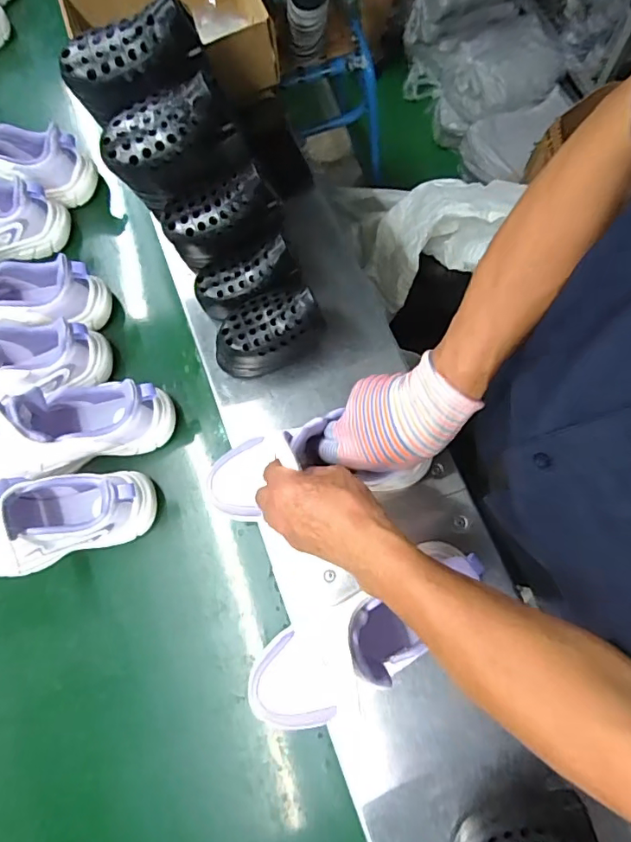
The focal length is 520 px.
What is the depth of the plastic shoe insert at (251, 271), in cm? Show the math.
Edge pixels: (199, 303), (291, 252)
Real size ≈ 12.7 cm
Size in the image = √((291 − 199)² + (303 − 252)²) = 105 px
Distance from the camera = focal length × real size ÷ size in the image = 520 × 12.7 ÷ 105 = 62.9 cm
